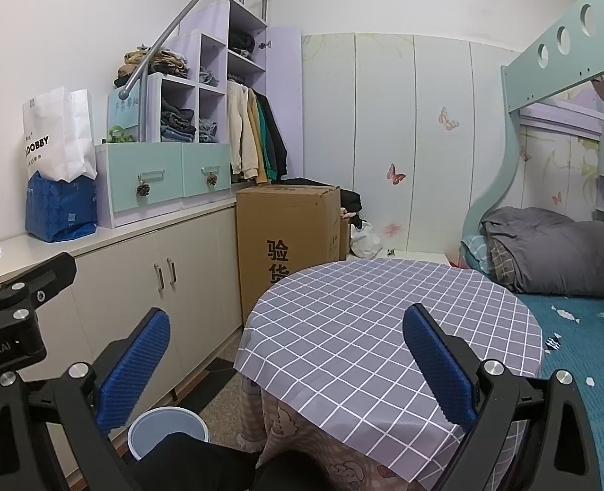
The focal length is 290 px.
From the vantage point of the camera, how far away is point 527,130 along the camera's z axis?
137.0 cm

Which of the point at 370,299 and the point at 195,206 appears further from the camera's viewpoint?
the point at 195,206

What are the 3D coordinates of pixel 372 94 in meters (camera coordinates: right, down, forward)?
(0.464, -0.963, 1.661)

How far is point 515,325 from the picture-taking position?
419 millimetres

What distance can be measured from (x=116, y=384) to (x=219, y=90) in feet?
5.068

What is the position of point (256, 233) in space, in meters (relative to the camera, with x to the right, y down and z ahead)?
(-0.217, -0.057, 1.370)

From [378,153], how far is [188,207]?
1.212 metres

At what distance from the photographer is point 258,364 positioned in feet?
1.295

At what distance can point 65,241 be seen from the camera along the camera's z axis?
68.1 cm

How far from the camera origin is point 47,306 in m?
0.531

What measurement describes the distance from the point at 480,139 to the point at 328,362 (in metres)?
1.784

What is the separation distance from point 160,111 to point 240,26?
108.6 cm

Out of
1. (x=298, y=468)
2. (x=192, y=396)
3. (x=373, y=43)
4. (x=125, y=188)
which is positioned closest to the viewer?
(x=298, y=468)

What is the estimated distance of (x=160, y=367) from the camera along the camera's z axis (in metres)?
0.974

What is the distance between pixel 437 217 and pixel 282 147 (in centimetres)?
109.5

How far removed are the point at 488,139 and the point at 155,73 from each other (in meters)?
1.882

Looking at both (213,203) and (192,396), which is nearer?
(192,396)

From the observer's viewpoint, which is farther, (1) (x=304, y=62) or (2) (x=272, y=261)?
(1) (x=304, y=62)

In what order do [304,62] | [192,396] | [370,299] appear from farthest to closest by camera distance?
[304,62]
[192,396]
[370,299]

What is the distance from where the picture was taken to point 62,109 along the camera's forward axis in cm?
60.2

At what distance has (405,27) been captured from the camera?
4.726ft

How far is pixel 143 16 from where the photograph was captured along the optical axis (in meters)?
1.025

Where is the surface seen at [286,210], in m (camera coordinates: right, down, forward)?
(-0.067, -0.156, 1.287)
